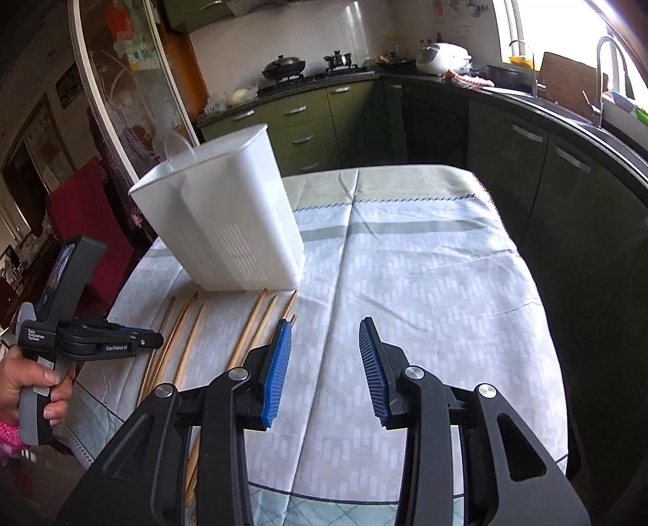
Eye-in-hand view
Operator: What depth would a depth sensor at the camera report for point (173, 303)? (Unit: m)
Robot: 0.292 metres
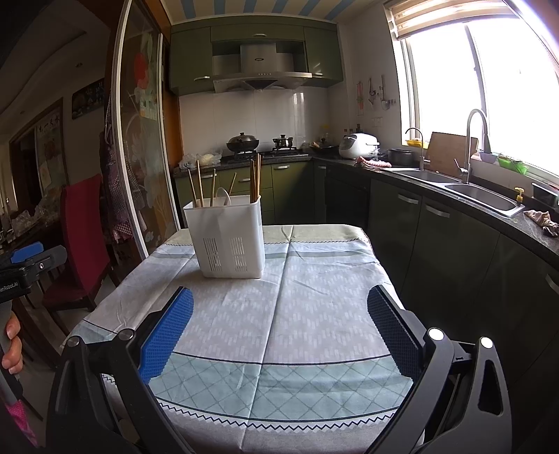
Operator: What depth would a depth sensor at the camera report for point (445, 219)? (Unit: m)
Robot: 0.649 metres
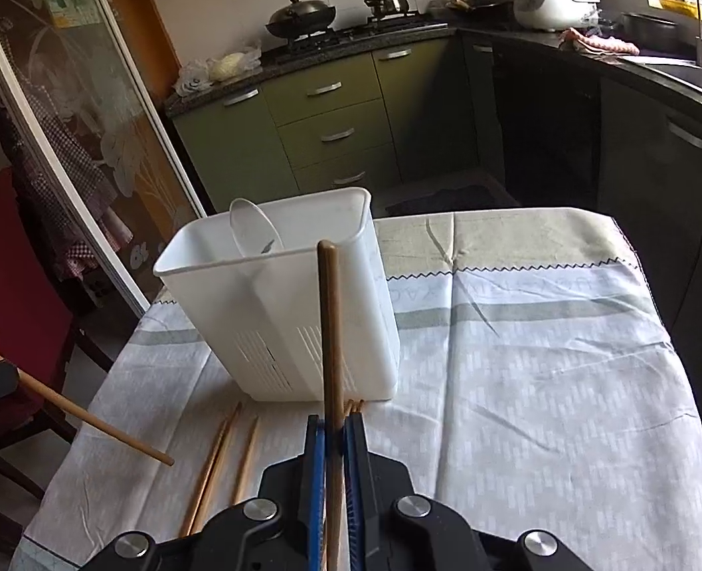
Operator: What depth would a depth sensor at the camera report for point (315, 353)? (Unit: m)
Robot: 0.283 metres
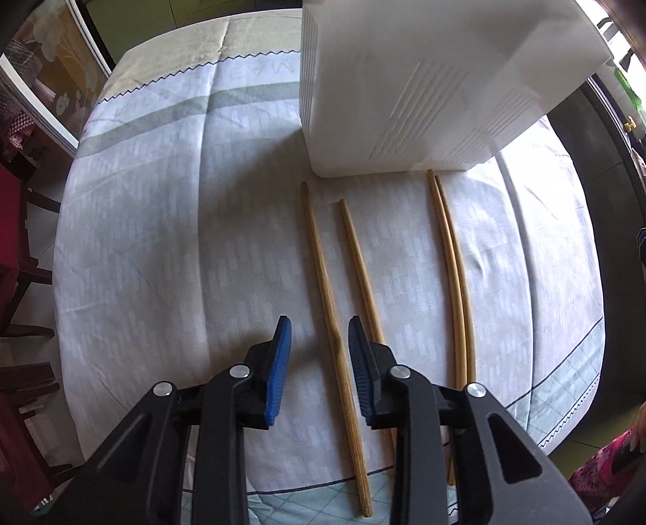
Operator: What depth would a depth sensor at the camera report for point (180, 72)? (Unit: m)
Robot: 0.161 metres
